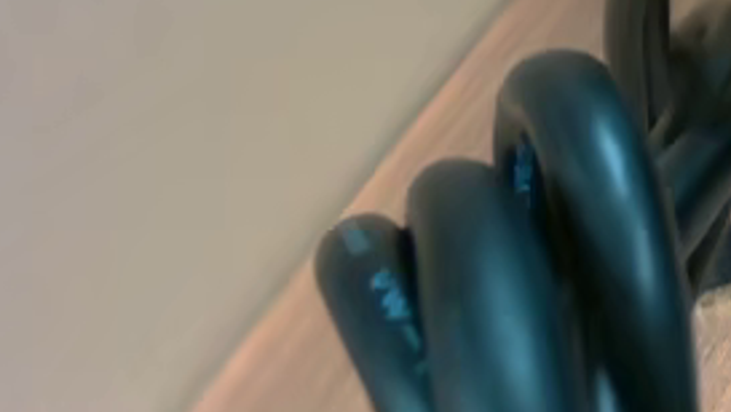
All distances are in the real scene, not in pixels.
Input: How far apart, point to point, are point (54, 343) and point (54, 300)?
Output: around 25mm
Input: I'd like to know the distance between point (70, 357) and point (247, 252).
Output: around 115mm
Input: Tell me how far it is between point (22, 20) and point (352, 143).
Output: around 214mm
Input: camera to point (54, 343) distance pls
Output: around 519mm
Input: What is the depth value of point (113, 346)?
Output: around 542mm
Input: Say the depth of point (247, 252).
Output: around 577mm
